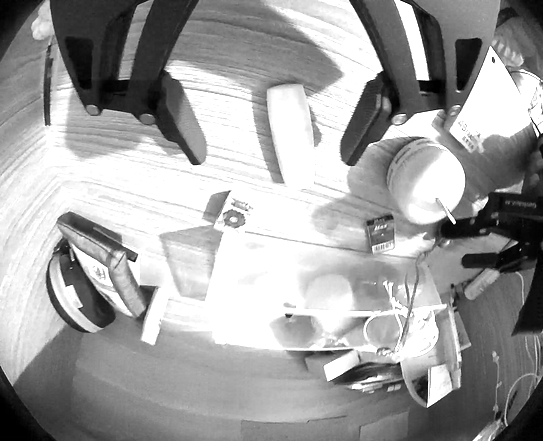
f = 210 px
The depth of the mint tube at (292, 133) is 4.6 inches.
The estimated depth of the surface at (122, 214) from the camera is 7.6 inches.
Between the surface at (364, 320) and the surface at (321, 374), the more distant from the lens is the surface at (321, 374).
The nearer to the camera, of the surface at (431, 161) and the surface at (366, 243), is the surface at (431, 161).
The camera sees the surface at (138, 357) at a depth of 9.6 inches.
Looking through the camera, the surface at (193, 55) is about 3.7 inches away.
